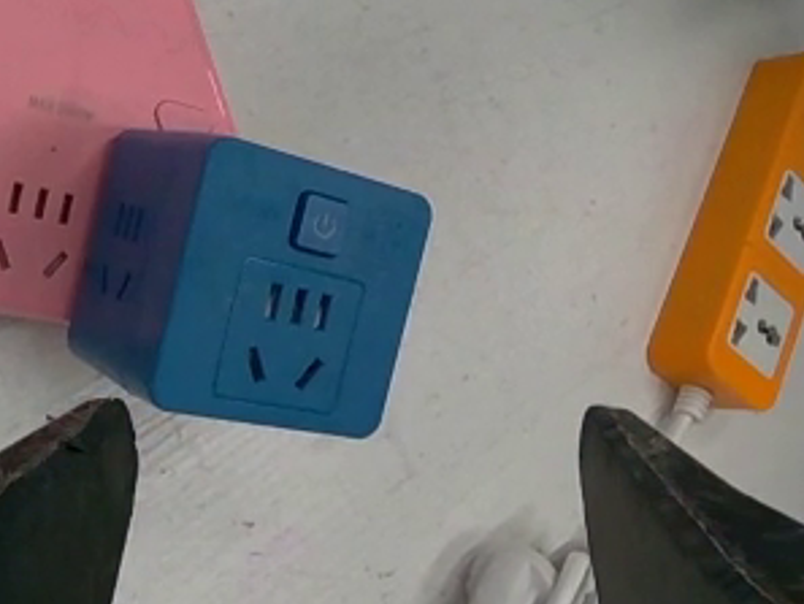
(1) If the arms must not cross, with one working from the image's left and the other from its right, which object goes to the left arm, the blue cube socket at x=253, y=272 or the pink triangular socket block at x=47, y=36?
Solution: the pink triangular socket block
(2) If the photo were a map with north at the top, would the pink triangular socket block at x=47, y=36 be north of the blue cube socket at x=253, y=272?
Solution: yes
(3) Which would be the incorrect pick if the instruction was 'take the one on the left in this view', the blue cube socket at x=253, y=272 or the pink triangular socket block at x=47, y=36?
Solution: the blue cube socket
